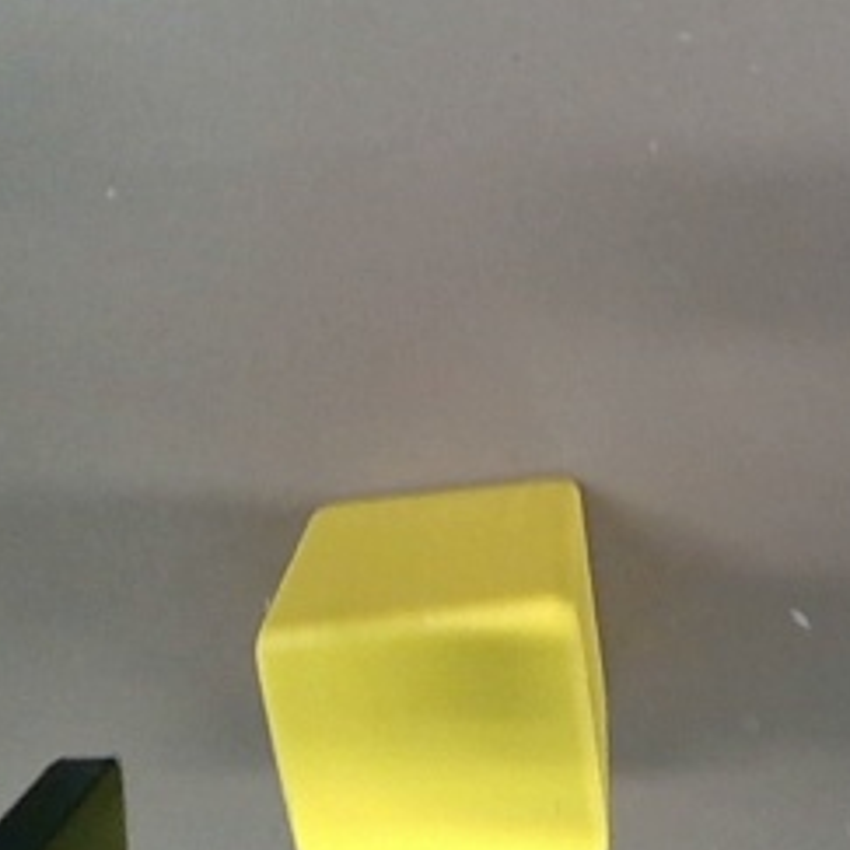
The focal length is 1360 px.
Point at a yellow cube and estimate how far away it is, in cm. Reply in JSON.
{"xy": [431, 687], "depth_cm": 20.7}
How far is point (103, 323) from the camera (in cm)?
23.7
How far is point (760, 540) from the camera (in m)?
0.25
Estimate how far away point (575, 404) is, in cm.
24.4
